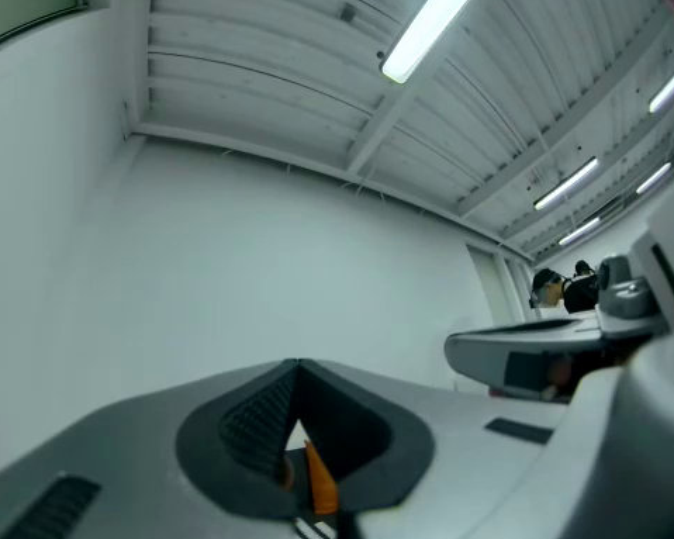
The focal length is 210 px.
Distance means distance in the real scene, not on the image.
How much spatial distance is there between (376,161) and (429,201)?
0.94 metres

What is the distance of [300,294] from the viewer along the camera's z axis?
4.489 ft

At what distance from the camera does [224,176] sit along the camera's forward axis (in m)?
1.43

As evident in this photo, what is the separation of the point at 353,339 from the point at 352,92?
1.88 m

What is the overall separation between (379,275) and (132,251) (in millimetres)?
1799

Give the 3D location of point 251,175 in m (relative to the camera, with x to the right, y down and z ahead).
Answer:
(-0.699, -0.790, 1.567)

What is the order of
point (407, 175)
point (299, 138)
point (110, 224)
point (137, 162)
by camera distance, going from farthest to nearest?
point (407, 175), point (299, 138), point (137, 162), point (110, 224)

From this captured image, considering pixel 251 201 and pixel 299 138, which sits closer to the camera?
pixel 251 201

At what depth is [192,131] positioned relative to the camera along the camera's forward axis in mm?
1205

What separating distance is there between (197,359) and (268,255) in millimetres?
769

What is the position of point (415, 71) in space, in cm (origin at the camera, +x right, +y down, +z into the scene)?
(60.6, -134.9, 111.4)

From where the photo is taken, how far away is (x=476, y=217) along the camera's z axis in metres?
3.31

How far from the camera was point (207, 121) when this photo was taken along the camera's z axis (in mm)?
1312

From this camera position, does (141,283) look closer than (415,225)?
Yes

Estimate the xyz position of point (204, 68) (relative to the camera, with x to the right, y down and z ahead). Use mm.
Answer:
(-881, -1439, 943)

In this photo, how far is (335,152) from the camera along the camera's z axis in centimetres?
190.7

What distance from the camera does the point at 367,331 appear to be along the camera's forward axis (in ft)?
5.01

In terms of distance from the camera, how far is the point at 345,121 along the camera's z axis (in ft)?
5.30

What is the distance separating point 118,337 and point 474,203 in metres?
3.87

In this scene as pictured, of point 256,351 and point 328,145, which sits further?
point 328,145

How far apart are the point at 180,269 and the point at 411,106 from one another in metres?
2.20

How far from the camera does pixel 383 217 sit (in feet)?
7.33

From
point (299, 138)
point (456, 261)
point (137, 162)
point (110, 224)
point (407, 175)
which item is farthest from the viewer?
point (456, 261)
